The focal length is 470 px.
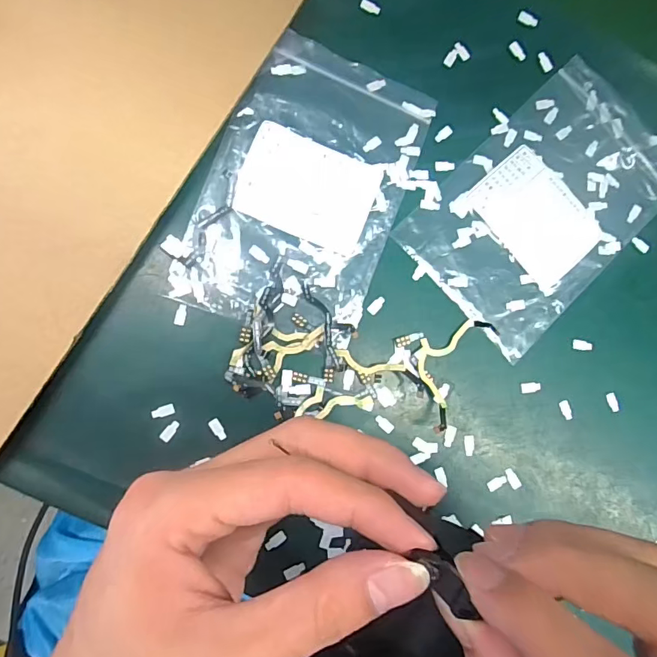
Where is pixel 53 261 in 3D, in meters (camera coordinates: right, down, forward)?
(-0.133, -0.032, 0.227)

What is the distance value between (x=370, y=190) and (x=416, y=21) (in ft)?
0.342

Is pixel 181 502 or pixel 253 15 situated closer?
pixel 181 502

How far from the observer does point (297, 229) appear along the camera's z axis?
0.249m

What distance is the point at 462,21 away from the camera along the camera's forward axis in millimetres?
268

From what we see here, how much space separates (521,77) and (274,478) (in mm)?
261

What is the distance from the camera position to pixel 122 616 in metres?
0.132

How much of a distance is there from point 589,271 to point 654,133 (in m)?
0.092

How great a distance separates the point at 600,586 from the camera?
12.6 centimetres

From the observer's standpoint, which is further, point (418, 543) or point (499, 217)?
point (499, 217)

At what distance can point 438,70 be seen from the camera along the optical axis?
0.267 meters

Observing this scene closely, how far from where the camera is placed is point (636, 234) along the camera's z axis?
0.902 ft

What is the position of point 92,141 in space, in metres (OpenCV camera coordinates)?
(-0.117, -0.093, 0.233)

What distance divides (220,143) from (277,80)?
0.153 feet

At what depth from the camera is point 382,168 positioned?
0.256 meters

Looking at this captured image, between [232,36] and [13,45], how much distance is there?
10.9cm

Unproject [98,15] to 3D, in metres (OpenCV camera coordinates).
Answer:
(-0.117, -0.159, 0.239)

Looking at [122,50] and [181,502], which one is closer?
[181,502]

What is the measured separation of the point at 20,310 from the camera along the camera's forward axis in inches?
8.72

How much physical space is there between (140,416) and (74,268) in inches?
3.10

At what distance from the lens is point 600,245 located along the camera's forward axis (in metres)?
0.269
